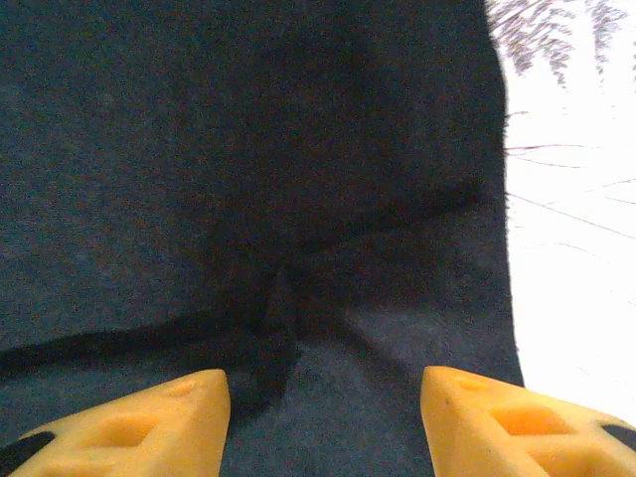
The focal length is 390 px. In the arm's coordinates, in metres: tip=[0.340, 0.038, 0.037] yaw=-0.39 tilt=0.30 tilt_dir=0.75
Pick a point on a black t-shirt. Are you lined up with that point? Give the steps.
Black t-shirt: at (248, 149)
Going straight down, the gripper lands at: (313, 342)
Gap right in the picture: about -0.016 m
Gap up in the picture: about 0.057 m
Picture right, in the arm's axes = (cos(yaw), sin(yaw)) = (cos(-0.39), sin(-0.39)) = (0.925, -0.380)
Picture up, in the arm's axes = (-sin(yaw), cos(yaw)) = (0.380, 0.925)
Move = gap right * picture right + gap up * picture up = -0.016 * (0.925, -0.380) + 0.057 * (0.380, 0.925) = (0.007, 0.059) m
Target = tip + move = (0.340, 0.038) + (0.007, 0.059) = (0.347, 0.097) m
Distance to move = sqrt(0.007^2 + 0.059^2) = 0.059 m
Lined up (within 0.02 m)? 0.059 >= 0.02, so no
